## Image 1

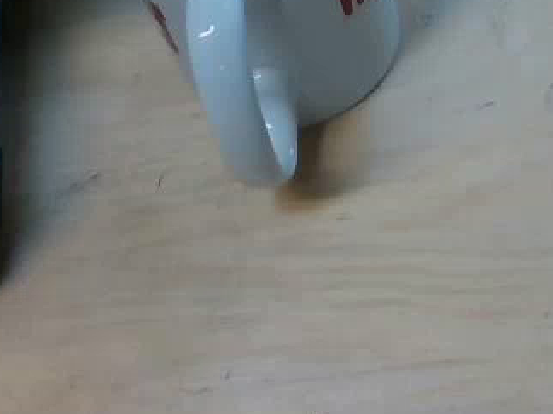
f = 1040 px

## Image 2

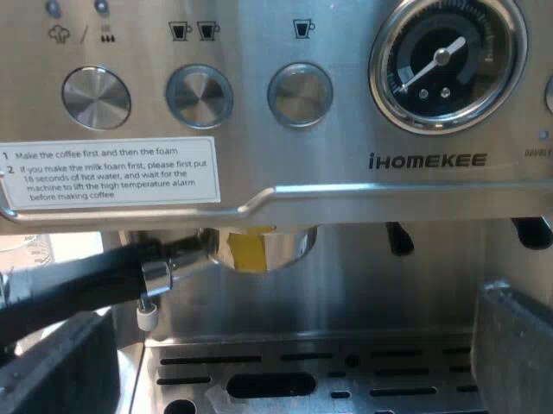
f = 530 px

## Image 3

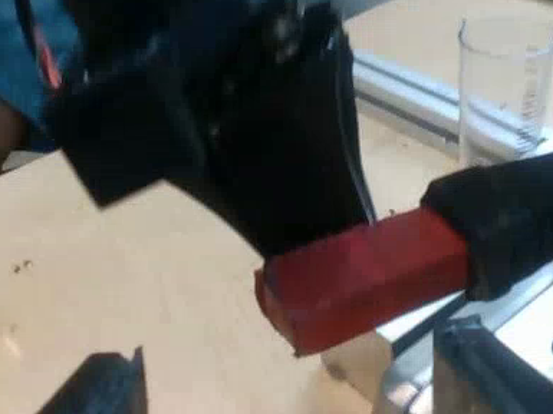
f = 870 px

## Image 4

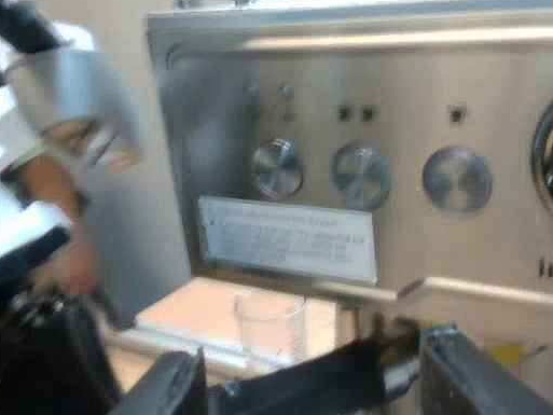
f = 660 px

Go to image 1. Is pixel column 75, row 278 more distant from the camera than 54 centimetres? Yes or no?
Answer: no
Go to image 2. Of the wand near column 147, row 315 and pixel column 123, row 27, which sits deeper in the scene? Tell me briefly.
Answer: I think the wand near column 147, row 315.
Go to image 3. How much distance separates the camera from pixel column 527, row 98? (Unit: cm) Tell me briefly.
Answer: 46.1 centimetres or so.
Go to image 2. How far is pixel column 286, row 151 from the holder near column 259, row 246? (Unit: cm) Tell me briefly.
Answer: That's roughly 6.2 centimetres.
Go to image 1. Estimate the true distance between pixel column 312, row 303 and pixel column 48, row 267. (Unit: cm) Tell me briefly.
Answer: I get 9.3 centimetres.
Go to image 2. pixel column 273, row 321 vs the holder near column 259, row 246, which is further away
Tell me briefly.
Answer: pixel column 273, row 321
